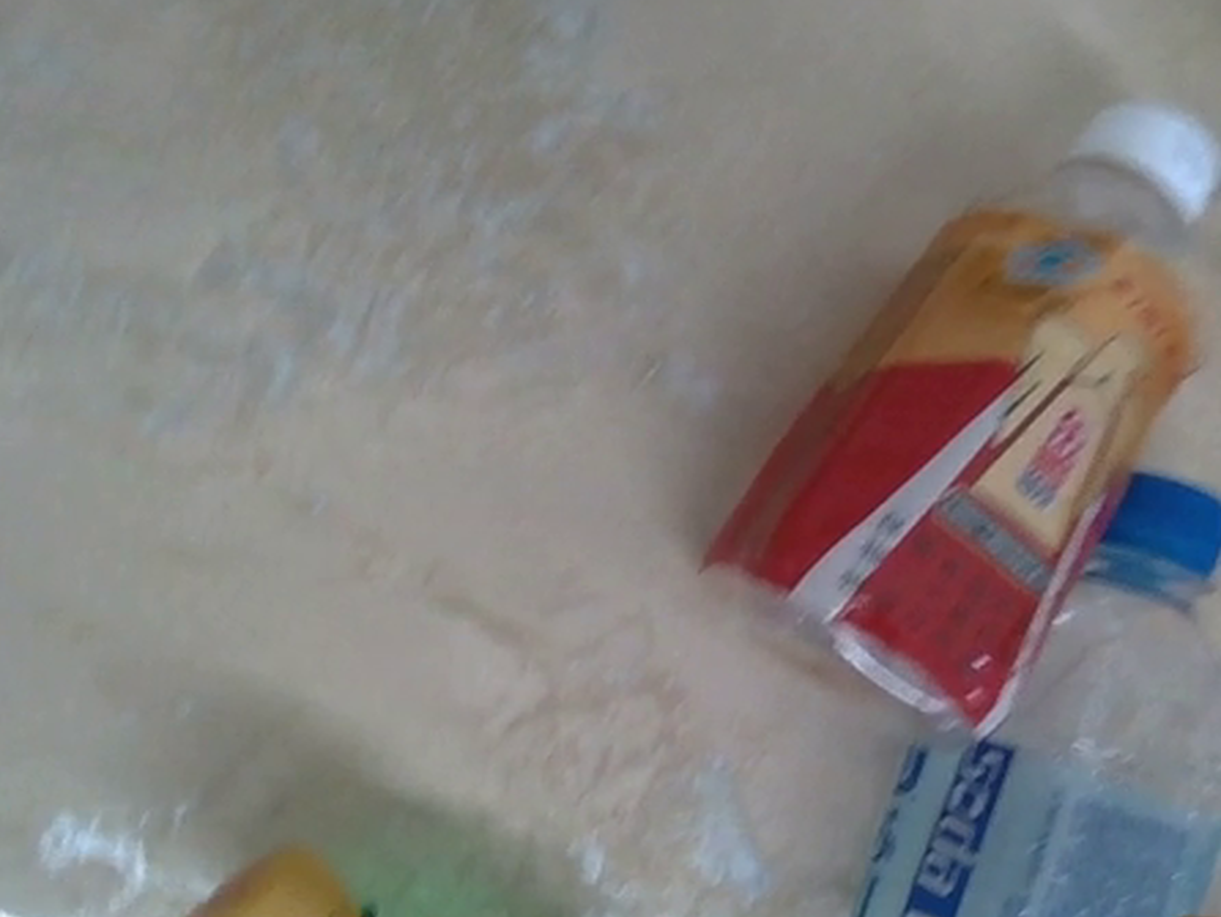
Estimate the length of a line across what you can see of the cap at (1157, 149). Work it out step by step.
Actual span ~ 2.8 cm
Edges: (1098, 115), (1216, 184)
Apparent span = sqrt((1216 - 1098)**2 + (184 - 115)**2) = 137 px
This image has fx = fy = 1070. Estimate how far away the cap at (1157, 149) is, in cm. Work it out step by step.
Depth = focal length * actual span / apparent span = 1070 * 2.8 / 137 = 21.9 cm
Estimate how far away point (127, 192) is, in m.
0.190
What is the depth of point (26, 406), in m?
0.187
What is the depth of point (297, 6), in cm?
19.7
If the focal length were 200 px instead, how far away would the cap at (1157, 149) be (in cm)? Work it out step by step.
Depth = focal length * actual span / apparent span = 200 * 2.8 / 137 = 4.1 cm
